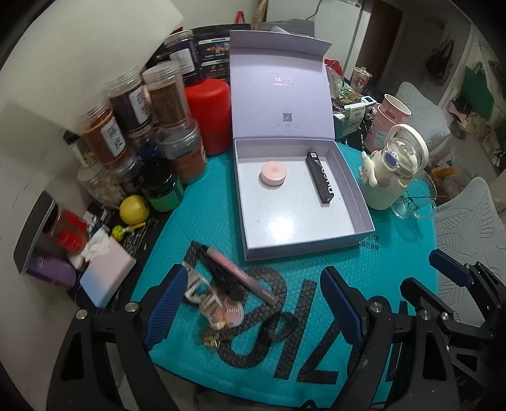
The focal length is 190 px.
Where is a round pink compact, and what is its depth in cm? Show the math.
Position in the image: (273, 174)
Opposite edges: (260, 171), (285, 175)
Size in pixels = sqrt((285 - 260)^2 + (175 - 171)^2) = 25 px
Actual size ≈ 4.9 cm
Distance = focal length * actual size / size in pixels = 190 * 4.9 / 25 = 37.2 cm
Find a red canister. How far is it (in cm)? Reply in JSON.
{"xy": [208, 97], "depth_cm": 29.5}
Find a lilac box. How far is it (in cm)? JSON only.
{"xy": [281, 106], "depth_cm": 35.2}
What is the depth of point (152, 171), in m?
0.299
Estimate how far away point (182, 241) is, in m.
0.319
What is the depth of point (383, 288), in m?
0.291
